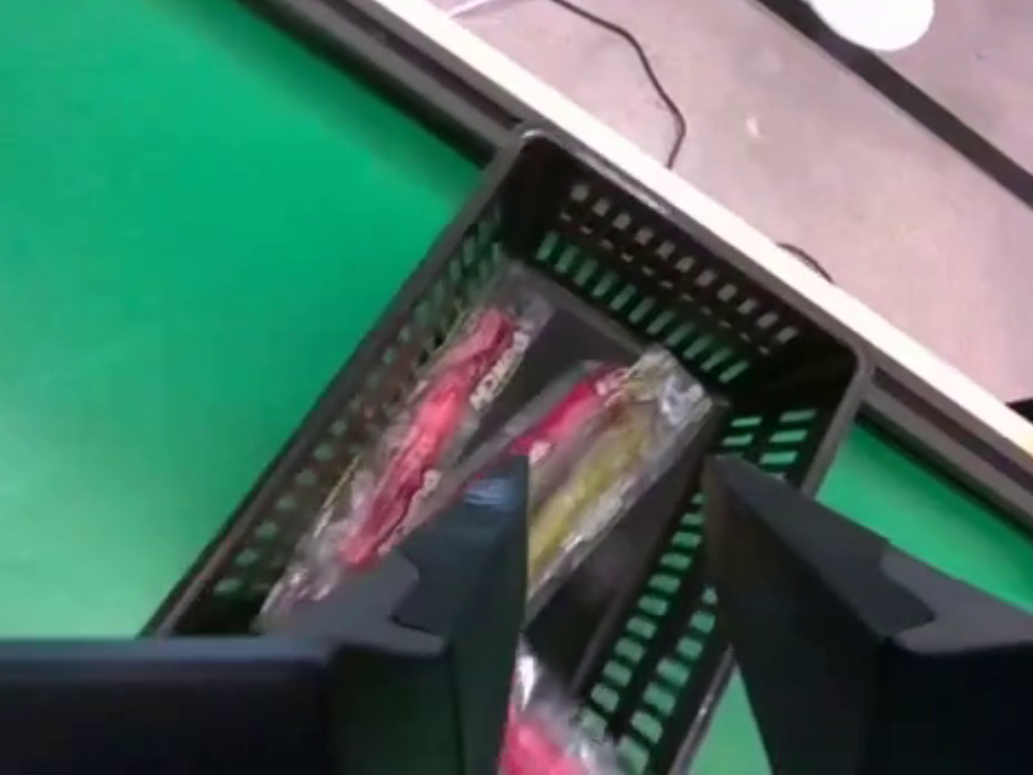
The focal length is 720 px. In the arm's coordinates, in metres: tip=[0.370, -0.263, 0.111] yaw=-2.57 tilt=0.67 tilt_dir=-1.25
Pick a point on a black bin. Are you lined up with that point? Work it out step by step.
Black bin: at (605, 587)
Spot straight below the gripper: (537, 537)
Offset right in the picture ≈ 0.020 m
Offset up in the picture ≈ -0.013 m
Picture right, in the arm's axes = (cos(yaw), sin(yaw)) = (cos(-2.57), sin(-2.57)) = (-0.841, -0.541)
Picture up, in the arm's axes = (-sin(yaw), cos(yaw)) = (0.541, -0.841)
Move = offset right * picture right + offset up * picture up = 0.020 * (-0.841, -0.541) + (-0.013) * (0.541, -0.841) = (-0.024, 0.000) m
Target = tip + move = (0.370, -0.263) + (-0.024, 0.000) = (0.346, -0.263) m
Length of the move = sqrt((-0.024)^2 + 0.000^2) = 0.024 m
Lined up (within 0.02 m)? 0.024 >= 0.02, so no
